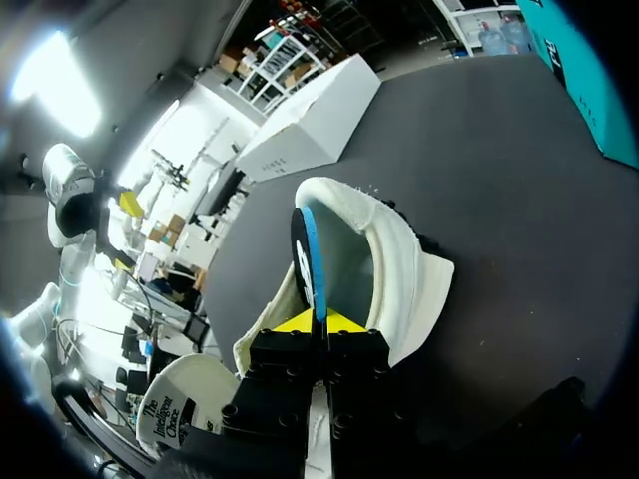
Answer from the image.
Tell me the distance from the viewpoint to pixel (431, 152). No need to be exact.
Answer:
21cm
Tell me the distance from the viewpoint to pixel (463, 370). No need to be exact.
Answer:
10cm
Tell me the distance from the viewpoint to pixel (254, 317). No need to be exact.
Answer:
30cm
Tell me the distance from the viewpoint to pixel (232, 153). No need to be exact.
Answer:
424cm
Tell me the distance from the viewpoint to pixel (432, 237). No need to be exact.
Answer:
17cm
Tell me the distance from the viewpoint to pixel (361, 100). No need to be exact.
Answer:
37cm
